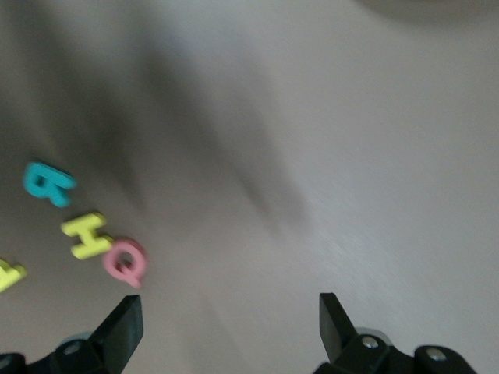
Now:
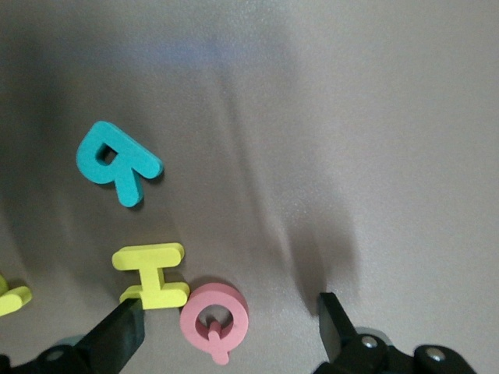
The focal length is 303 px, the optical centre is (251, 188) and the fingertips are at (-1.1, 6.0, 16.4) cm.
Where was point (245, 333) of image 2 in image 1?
[144, 267]
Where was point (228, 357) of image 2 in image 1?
[139, 283]
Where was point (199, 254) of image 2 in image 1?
[114, 220]
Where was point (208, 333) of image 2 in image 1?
[121, 268]
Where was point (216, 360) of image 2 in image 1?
[132, 285]
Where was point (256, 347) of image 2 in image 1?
[160, 277]
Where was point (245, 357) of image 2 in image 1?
[153, 283]
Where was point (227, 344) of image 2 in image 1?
[135, 275]
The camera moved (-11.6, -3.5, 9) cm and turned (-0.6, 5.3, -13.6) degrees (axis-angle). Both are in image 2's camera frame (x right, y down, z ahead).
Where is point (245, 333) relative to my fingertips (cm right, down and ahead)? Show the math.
Same point in image 1: (144, 267)
Lens distortion: small
Without the rotation = (144, 267) rotated by (0.6, -5.3, 13.6) degrees = (96, 235)
Shift in x = 96 - 245 = -149 px
Pixels from centre = 96 - 251 = -155 px
Depth = (focal length * move right - pixels from centre * move ahead) / shift = (303 * (-11.6) - (-155) * 9) / (-149) = (-3514.8 - (-1395)) / (-149) = -2119.8 / (-149) = 14.2 cm
Right of the camera = (x - centre x) * depth / focal length = (245 - 251) * 14.2 / 303 = -0.3 cm
Down from the camera = (y - centre y) * depth / focal length = (333 - 188) * 14.2 / 303 = 6.8 cm
Offset = (right, down, depth) - fingertips = (-0.3, 6.8, 14.2) - (-1.1, 6.0, 16.4) = (0.8, 0.8, -2.2) cm
Between the fingers? yes
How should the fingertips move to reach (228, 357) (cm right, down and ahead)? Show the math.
Same point in image 1: (139, 283)
Lens distortion: small
Without the rotation = (139, 283) rotated by (0.6, -5.3, 13.6) degrees = (87, 250)
Shift in x = 87 - 228 = -141 px
Pixels from centre = 87 - 251 = -164 px
Depth = (focal length * move right - pixels from centre * move ahead) / shift = (303 * (-11.6) - (-164) * 9) / (-141) = (-3514.8 - (-1476)) / (-141) = -2038.8 / (-141) = 14.5 cm
Right of the camera = (x - centre x) * depth / focal length = (228 - 251) * 14.5 / 303 = -1.1 cm
Down from the camera = (y - centre y) * depth / focal length = (357 - 188) * 14.5 / 303 = 8.1 cm
Offset = (right, down, depth) - fingertips = (-1.1, 8.1, 14.5) - (-1.1, 6.0, 16.4) = (0.0, 2.1, -1.9) cm
Between the fingers? no
